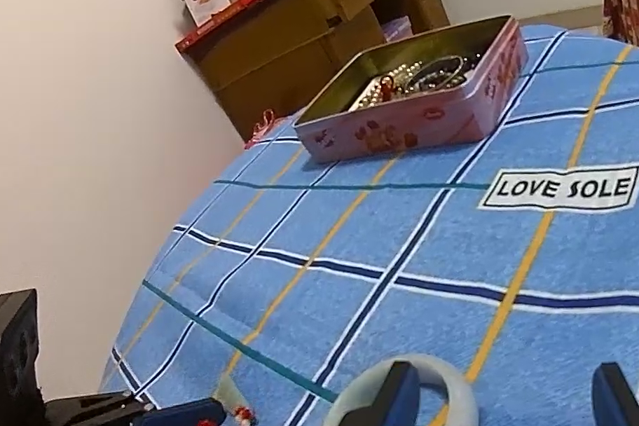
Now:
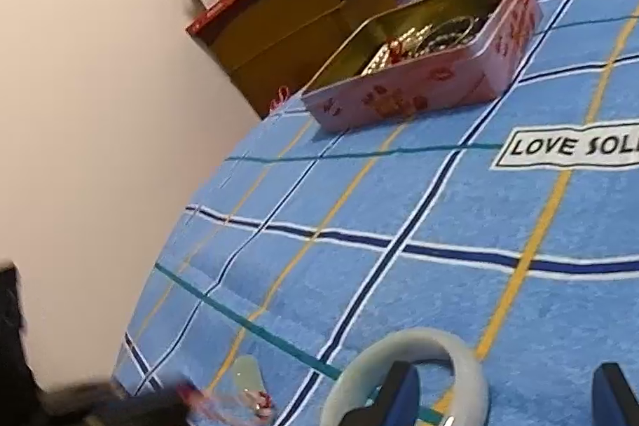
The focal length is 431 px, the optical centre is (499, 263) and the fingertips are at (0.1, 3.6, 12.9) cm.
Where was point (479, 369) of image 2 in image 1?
[470, 392]
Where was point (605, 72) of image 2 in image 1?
[587, 118]
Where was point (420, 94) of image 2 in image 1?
[410, 131]
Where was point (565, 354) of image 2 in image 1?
[548, 379]
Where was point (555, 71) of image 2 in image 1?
[540, 114]
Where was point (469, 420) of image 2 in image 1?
out of view
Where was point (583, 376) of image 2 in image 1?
[566, 399]
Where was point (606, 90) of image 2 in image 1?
[588, 135]
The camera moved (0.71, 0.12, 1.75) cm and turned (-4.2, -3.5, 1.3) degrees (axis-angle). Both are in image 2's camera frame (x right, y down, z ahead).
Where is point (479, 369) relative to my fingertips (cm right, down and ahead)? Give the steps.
Match in image 1: (470, 392)
Lens distortion: small
Corrected for the turn = (470, 392) rotated by (4.2, 3.5, -1.3) degrees = (499, 358)
Disparity in x = 499 - 479 = 20 px
Pixels from centre = 499 - 499 = 0 px
Depth = (focal length · move right - pixels from centre · move ahead) / disparity = (431 · 0.71 - 0 · 1.75) / 20 = (306.01 - 0) / 20 = 306.01 / 20 = 15.3 cm
Right of the camera = (x - centre x) · depth / focal length = (479 - 499) · 15.3 / 431 = -0.7 cm
Down from the camera = (y - centre y) · depth / focal length = (369 - 263) · 15.3 / 431 = 3.8 cm
From the fingertips = (right, down, depth) - fingertips = (-0.7, 3.8, 15.3) - (0.1, 3.6, 12.9) = (-0.8, 0.2, 2.4) cm
If I closed now, would that point be between the fingertips? no
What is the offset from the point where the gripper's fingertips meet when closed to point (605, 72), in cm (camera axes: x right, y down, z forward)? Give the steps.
Match in image 1: (587, 118)
Lens distortion: too large to triangulate
Depth ≈ 25.1 cm
Right of the camera ≈ 6.8 cm
Down from the camera ≈ -12.2 cm
From the fingertips = (right, down, depth) - fingertips = (6.8, -12.2, 25.1) - (0.1, 3.6, 12.9) = (6.7, -15.8, 12.2) cm
If I closed now, would that point be between the fingertips? no
